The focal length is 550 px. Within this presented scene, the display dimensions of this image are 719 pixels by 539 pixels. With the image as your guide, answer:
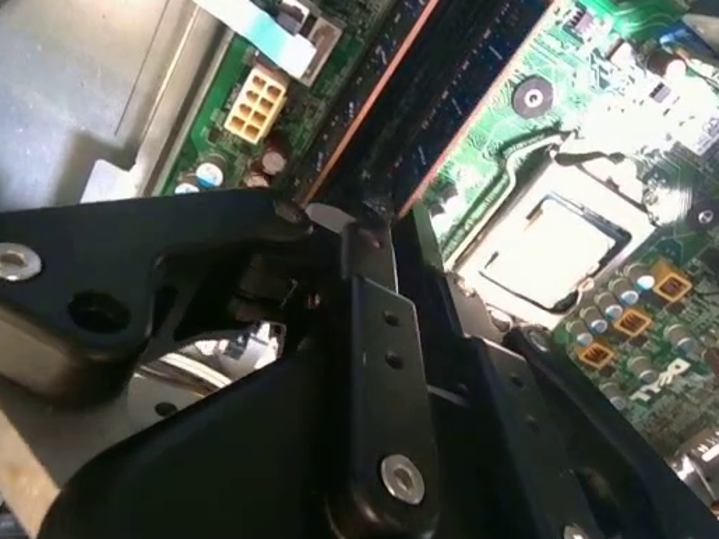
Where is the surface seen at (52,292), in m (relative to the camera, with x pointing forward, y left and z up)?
(0.067, 0.037, -0.003)

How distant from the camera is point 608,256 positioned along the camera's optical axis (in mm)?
182

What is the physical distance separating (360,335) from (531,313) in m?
0.127

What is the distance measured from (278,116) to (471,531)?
0.118 meters

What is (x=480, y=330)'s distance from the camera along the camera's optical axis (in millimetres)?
113

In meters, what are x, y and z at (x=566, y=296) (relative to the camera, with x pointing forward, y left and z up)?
(0.192, -0.072, -0.009)

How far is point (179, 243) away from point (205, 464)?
36 mm

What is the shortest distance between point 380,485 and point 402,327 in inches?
1.30

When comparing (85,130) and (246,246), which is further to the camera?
(85,130)

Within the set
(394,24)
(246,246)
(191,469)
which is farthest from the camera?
(394,24)

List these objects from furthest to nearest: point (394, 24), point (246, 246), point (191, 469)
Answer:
point (394, 24) → point (246, 246) → point (191, 469)

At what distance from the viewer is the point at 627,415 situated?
23.5 cm

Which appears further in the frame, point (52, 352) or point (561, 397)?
point (561, 397)

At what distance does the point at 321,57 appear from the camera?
0.139 m

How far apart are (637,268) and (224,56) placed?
0.493ft

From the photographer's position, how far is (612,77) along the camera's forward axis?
0.153 metres

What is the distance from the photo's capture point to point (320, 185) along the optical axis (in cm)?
13.9

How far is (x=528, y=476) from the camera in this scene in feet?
0.238

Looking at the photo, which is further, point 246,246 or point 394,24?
point 394,24

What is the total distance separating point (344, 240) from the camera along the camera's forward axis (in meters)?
0.120

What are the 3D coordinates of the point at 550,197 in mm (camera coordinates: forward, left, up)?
(170, -59, 22)

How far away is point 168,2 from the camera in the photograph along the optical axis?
15.6 centimetres

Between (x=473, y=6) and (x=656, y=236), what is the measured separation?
101mm
